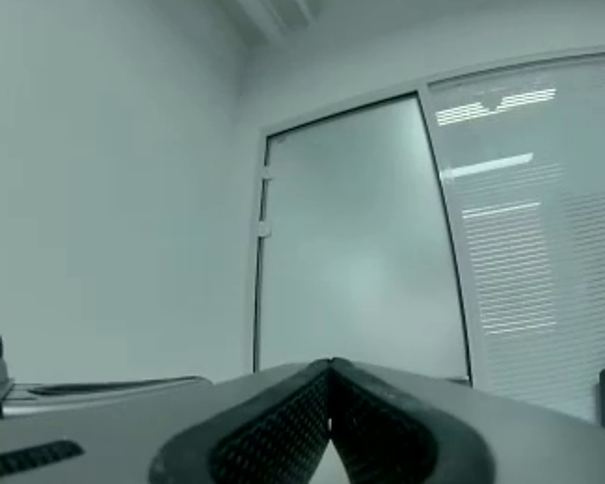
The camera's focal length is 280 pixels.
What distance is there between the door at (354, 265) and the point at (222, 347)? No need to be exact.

That's roughly 77 centimetres.

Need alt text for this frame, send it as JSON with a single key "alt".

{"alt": "Low view past two gripper fingers toward a frosted door beside a window with blinds"}

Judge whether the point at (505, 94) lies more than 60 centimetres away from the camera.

Yes.

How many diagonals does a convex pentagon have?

A convex pentagon has five diagonals.

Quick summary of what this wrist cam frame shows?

The gripper's dark, textured fingers are at the bottom, with a frosted door, a plain wall and a window with horizontal blinds behind them.

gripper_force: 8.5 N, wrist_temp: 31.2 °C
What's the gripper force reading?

8.5 N

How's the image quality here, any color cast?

Slightly soft, with a greenish tint

